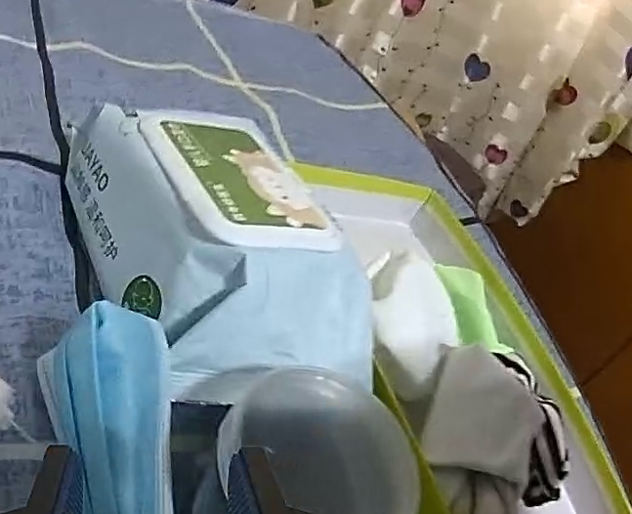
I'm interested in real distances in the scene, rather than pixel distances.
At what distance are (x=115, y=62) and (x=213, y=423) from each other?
0.294 m

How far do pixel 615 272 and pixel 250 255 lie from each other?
3.282ft

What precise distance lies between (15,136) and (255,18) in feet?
1.263

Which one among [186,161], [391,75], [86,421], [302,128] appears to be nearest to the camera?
[86,421]

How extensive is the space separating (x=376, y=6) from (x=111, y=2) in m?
0.375

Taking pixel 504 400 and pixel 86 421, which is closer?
pixel 86 421

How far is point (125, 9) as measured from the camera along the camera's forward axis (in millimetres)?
485

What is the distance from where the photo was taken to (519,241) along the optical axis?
3.822 ft

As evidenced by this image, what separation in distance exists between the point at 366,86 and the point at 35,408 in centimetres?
48.8

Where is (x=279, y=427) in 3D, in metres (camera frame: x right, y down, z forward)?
(-0.010, 0.053, 0.183)

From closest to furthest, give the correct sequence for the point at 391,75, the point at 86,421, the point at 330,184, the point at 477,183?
1. the point at 86,421
2. the point at 330,184
3. the point at 391,75
4. the point at 477,183

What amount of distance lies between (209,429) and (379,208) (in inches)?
8.94

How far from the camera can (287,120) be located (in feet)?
1.521

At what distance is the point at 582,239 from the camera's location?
3.507 ft

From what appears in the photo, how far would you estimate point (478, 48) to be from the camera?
93.3 centimetres

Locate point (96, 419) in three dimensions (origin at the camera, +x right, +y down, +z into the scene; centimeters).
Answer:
(-6.4, 4.8, 16.4)

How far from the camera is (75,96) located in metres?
0.351

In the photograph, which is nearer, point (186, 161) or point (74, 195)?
point (186, 161)

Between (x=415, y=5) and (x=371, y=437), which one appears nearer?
(x=371, y=437)

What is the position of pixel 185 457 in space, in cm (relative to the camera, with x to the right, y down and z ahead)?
(-4.8, 7.6, 21.4)

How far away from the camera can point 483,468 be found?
237 mm

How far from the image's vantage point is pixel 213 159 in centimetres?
24.4

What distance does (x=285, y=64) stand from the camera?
0.556 meters
